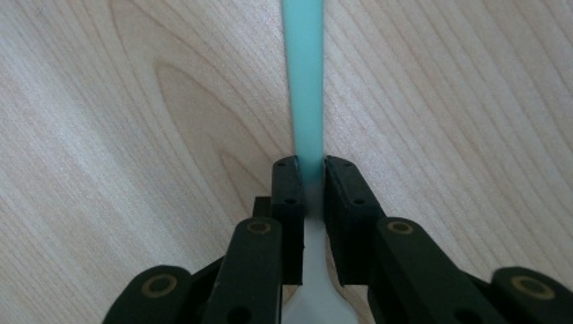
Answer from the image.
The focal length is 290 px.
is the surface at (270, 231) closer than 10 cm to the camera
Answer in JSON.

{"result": true}

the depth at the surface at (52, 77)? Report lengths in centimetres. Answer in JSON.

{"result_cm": 10.5}

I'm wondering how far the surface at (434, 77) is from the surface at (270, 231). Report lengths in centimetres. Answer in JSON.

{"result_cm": 8.5}

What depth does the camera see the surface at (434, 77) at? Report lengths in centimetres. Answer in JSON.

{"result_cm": 10.8}

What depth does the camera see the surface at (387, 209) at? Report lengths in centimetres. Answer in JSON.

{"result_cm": 11.3}

